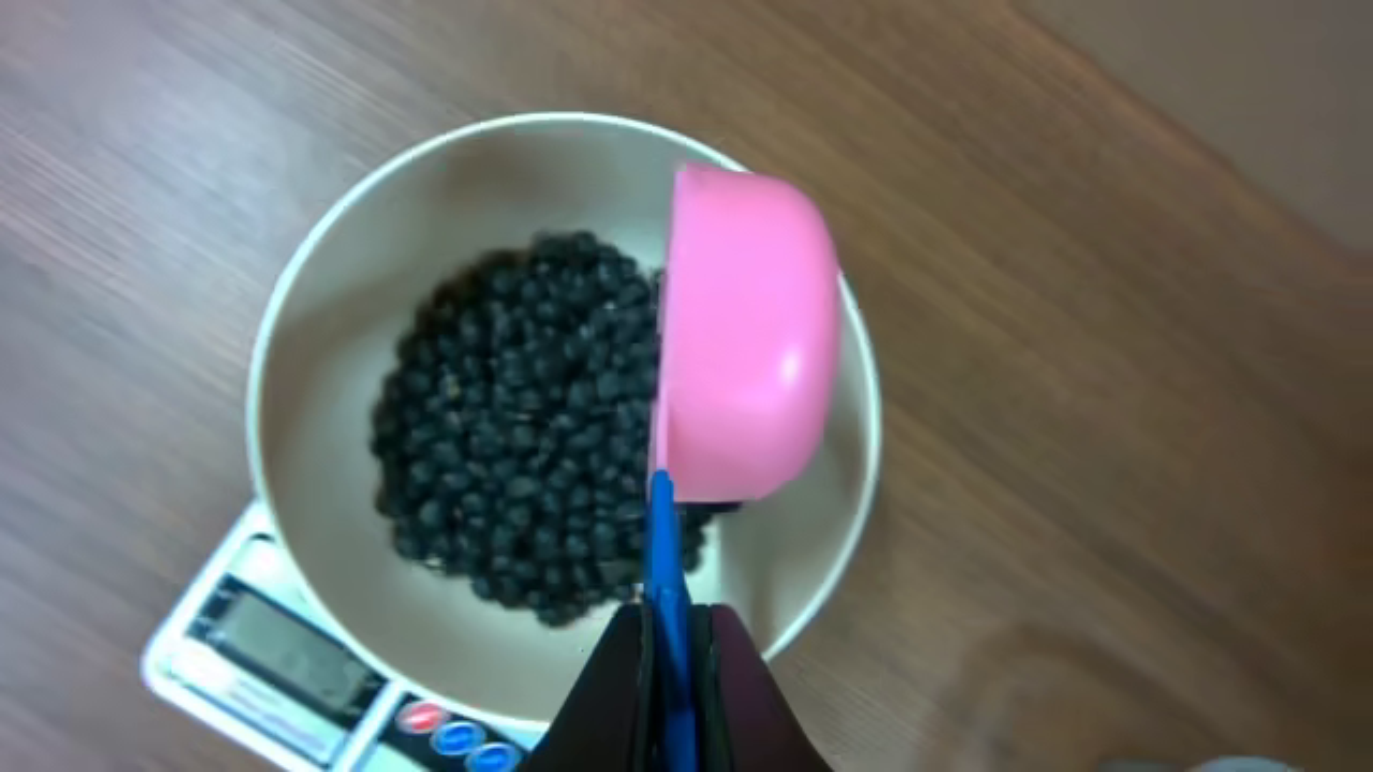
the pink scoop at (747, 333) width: 3 centimetres
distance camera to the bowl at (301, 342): 19 centimetres
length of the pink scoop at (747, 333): 6 centimetres
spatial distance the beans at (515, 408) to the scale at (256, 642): 12 centimetres
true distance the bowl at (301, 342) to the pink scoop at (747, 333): 13 centimetres
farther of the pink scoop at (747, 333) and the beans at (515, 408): the beans
